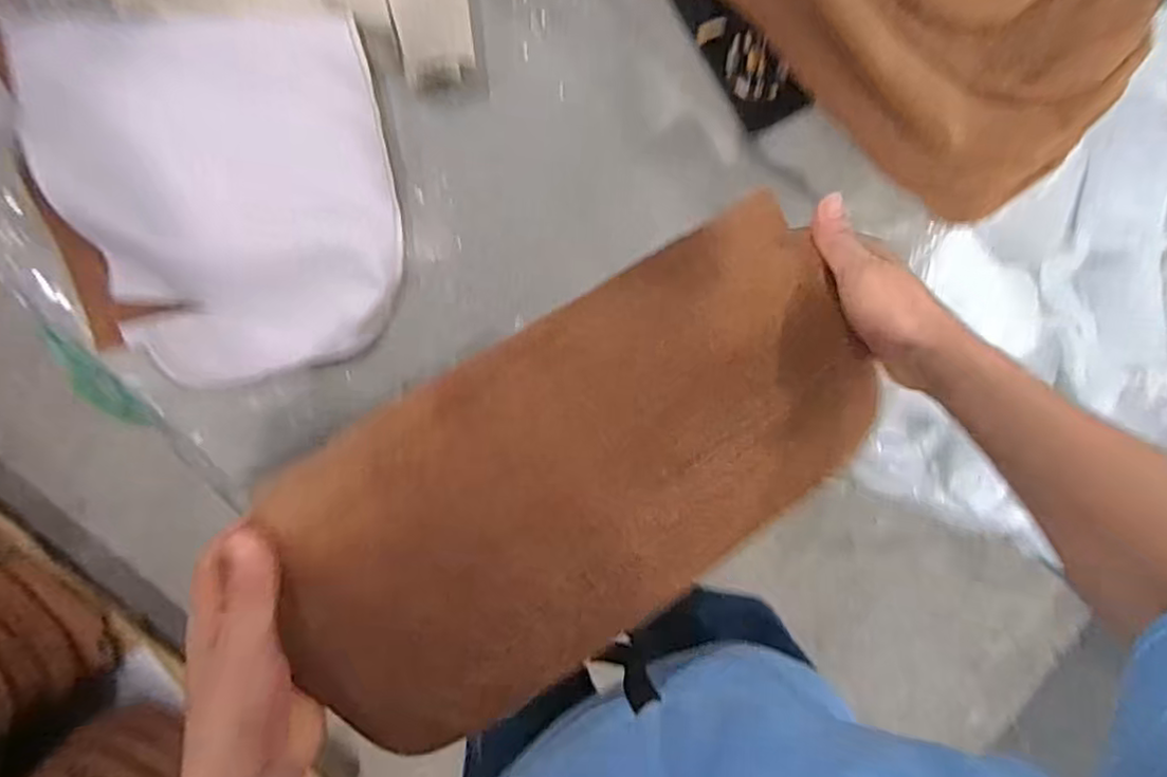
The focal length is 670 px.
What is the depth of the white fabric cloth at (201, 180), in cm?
54.7
